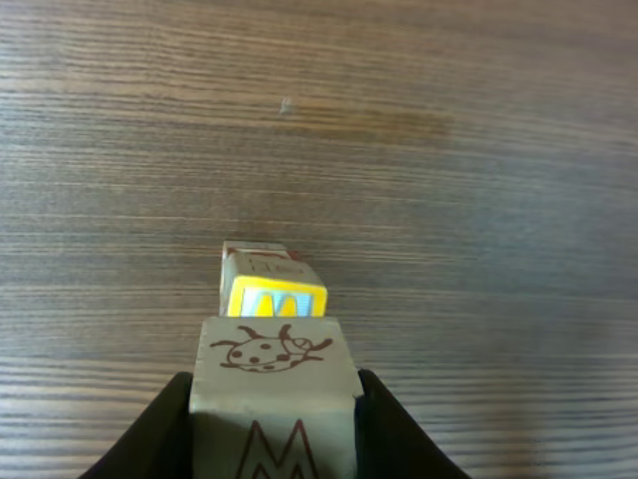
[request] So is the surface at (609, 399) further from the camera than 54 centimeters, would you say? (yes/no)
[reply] no
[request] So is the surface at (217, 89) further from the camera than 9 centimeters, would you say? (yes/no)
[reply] yes
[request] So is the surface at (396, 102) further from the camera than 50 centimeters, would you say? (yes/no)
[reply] no
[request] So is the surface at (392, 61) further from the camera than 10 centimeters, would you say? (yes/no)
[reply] yes
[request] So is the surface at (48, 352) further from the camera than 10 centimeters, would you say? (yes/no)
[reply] yes
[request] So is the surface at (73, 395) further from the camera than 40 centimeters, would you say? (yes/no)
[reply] no
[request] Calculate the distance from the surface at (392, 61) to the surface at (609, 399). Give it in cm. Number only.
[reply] 24.7
